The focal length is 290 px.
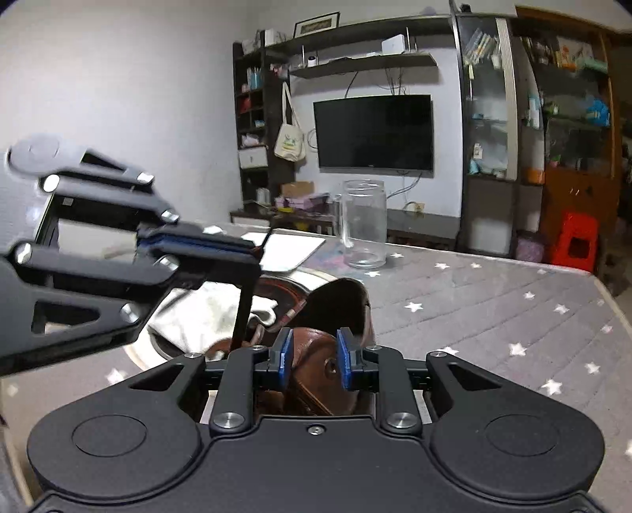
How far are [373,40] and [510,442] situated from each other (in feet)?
8.54

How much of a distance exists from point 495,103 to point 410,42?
2.529ft

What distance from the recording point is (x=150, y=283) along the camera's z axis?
3.86 inches

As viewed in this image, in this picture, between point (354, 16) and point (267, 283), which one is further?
point (354, 16)

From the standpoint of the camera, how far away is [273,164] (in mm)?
2580

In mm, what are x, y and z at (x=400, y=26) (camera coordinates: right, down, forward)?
(608, -1709, 1566)

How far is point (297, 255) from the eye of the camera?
0.56 metres

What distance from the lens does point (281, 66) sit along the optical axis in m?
2.25

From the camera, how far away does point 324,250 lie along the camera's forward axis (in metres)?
0.58

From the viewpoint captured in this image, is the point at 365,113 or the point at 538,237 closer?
the point at 538,237

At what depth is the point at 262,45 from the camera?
2055 millimetres

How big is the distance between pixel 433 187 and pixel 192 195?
198.3cm

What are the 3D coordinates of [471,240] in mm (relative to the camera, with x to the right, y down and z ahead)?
(1209, -162, 2085)

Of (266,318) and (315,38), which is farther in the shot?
(315,38)

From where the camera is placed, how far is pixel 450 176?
6.752ft

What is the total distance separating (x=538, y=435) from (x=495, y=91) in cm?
209.9

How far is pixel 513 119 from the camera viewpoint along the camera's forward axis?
135.6cm

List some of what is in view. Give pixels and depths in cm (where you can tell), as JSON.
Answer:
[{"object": "star-printed tabletop", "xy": [494, 300], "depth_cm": 36.4}, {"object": "lace", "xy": [242, 316]}, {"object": "brown leather shoe", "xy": [340, 304], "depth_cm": 26.3}]
